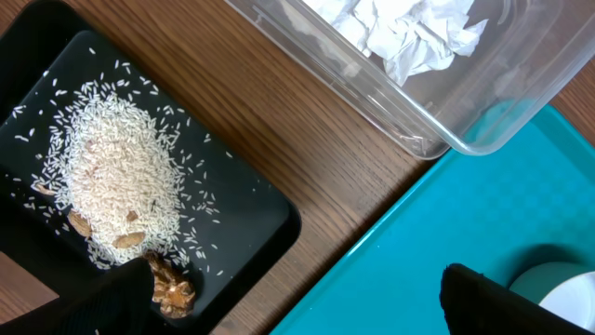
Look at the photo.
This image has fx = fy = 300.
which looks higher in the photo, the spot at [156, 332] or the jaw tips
The jaw tips.

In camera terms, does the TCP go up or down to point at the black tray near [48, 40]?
Up.

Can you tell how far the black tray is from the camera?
Around 9.9 in.

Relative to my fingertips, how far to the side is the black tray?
Left: 8.2 in.

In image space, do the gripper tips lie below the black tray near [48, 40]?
Yes.

